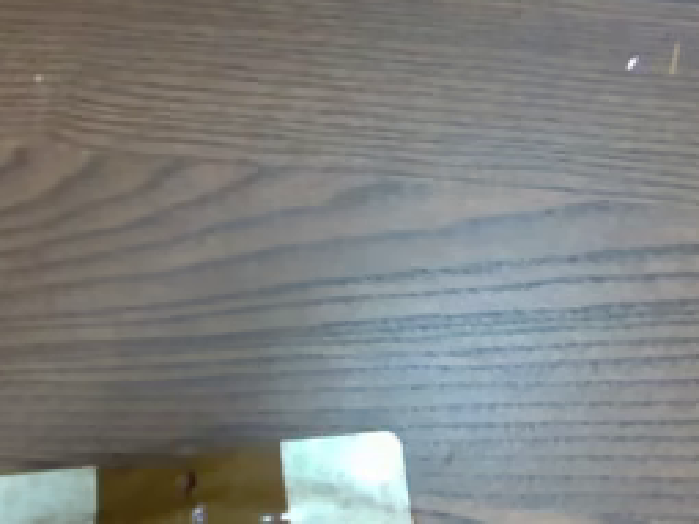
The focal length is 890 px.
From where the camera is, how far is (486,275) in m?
0.35

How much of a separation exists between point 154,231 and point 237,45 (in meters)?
0.08

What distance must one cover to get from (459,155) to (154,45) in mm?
128

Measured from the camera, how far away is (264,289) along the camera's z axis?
0.34 meters

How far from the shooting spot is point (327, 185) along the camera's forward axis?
351mm

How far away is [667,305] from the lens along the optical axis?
351 millimetres

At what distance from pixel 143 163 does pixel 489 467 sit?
0.18 metres

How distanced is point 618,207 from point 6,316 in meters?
0.24

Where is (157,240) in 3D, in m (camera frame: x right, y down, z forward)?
(-0.075, -0.008, 0.342)

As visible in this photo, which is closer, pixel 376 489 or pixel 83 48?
pixel 376 489

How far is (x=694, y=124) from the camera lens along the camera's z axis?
0.37 m

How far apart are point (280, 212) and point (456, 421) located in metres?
0.10

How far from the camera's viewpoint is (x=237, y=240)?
34.4cm

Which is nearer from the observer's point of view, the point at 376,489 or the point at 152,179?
the point at 376,489

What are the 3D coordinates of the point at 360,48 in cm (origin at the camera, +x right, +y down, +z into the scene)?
(0.3, -8.4, 36.4)

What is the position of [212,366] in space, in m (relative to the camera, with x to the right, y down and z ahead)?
(-0.053, 0.040, 0.334)

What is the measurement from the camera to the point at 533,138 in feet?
1.18

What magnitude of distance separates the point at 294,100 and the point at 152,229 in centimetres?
7.6

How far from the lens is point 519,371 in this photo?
0.34 meters

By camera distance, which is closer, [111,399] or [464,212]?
[111,399]

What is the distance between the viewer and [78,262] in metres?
0.34
